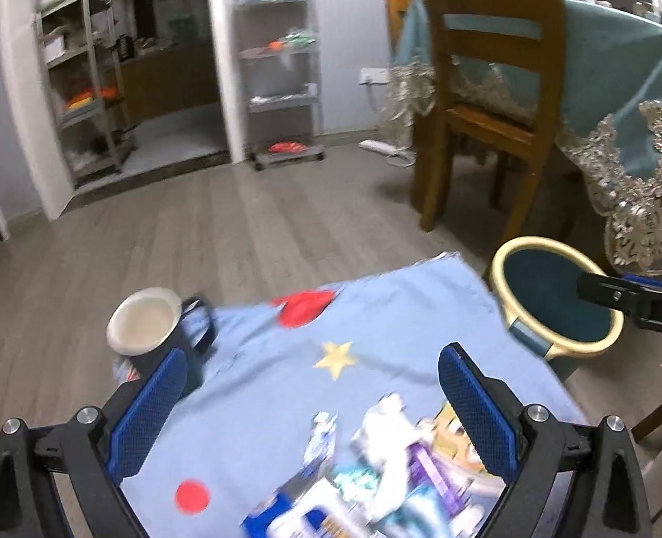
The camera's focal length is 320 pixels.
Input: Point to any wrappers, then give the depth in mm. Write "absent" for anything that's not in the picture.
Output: (368, 507), 193 millimetres
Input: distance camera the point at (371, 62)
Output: 1423 millimetres
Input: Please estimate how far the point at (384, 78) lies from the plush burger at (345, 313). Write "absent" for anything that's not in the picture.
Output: absent
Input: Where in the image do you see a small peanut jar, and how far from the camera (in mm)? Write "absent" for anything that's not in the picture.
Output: absent
